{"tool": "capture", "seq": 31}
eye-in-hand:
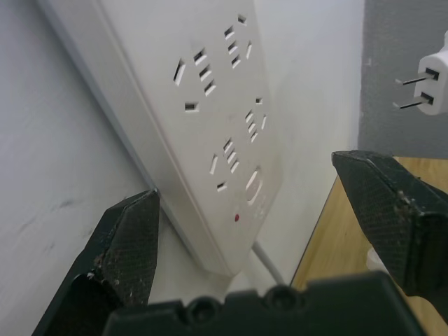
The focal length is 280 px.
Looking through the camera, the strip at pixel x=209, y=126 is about 11 centimeters away.
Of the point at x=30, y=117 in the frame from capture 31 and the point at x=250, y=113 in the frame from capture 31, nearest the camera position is the point at x=30, y=117 in the frame from capture 31.
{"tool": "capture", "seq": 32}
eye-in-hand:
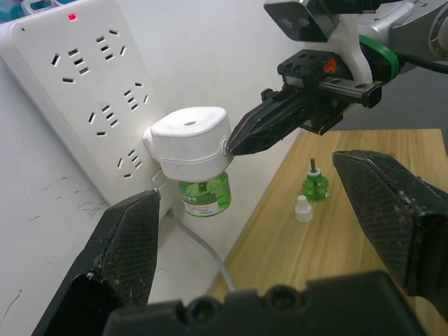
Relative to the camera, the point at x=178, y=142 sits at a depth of 19 centimeters.
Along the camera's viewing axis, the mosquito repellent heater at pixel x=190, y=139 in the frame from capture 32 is 19 centimeters out.
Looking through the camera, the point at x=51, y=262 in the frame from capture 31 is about 9 centimeters away.
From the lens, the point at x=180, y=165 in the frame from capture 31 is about 10 centimeters away.
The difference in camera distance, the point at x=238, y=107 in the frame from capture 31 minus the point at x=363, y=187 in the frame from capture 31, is 4 centimeters.
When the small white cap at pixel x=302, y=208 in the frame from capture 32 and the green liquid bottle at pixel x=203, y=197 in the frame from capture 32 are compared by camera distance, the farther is the small white cap.
